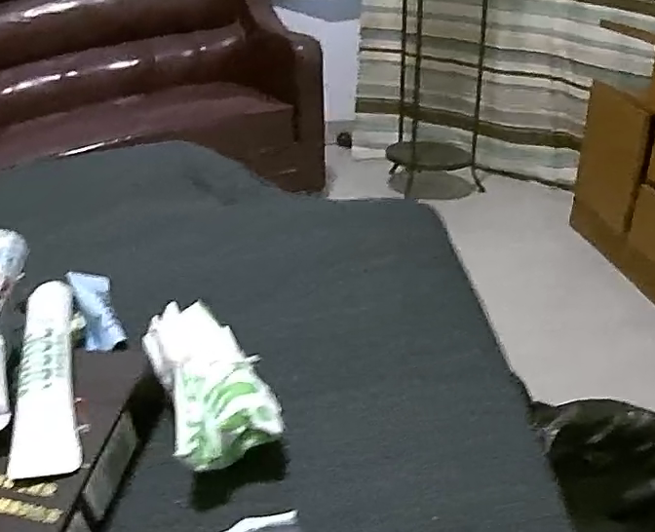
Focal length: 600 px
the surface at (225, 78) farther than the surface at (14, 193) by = 1.53 m.
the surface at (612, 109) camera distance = 1.44 m.
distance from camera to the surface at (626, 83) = 1.67 m.
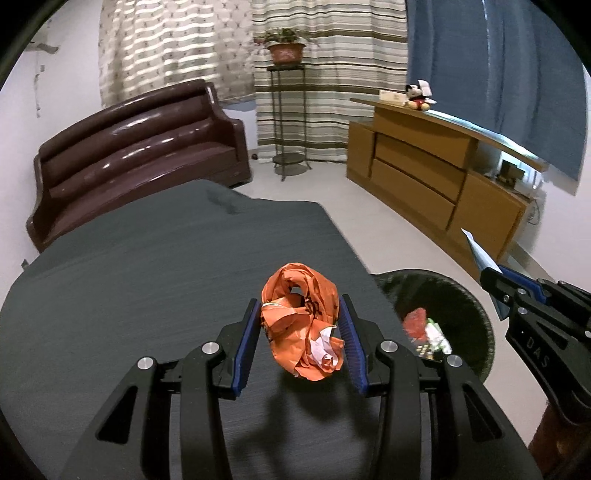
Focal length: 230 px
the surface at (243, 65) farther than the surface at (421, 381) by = 1.46 m.
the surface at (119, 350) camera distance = 0.15 m.
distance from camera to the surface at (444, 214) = 0.99 m.
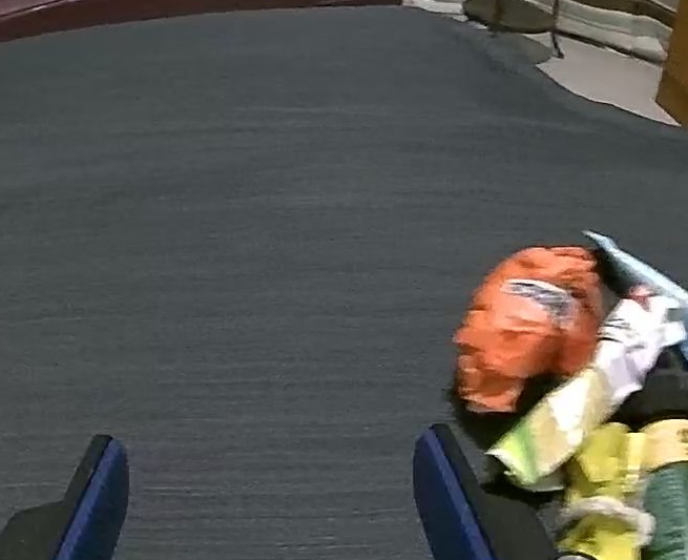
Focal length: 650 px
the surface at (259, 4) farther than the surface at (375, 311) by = 1.28 m.
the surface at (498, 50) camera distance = 0.45 m.
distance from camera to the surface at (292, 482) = 0.17 m.
